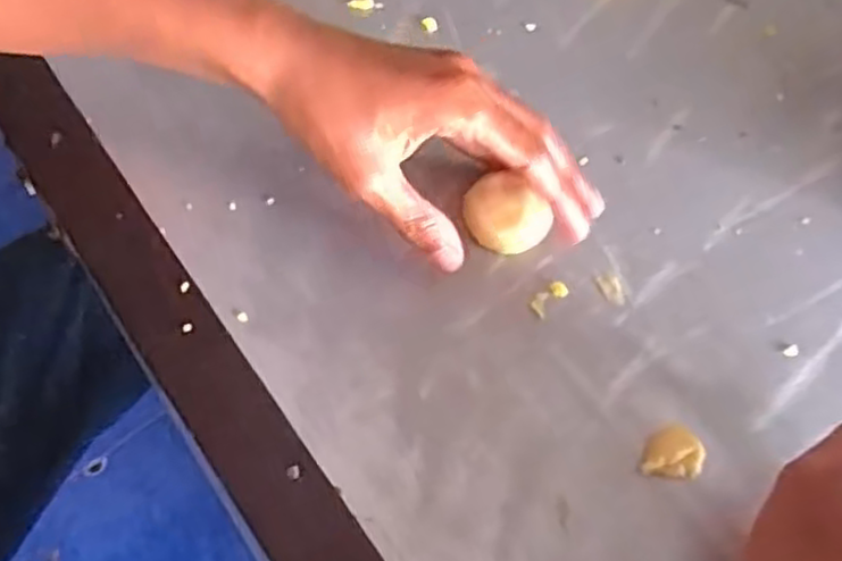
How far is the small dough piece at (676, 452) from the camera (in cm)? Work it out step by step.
Endpoints: (641, 452), (706, 452)
True size ~ 2.7 cm
Size in pixels = 706 - 641 = 65 px
Focal length ~ 800 px
Depth = focal length * true size / size in pixels = 800 * 2.7 / 65 = 33.2 cm
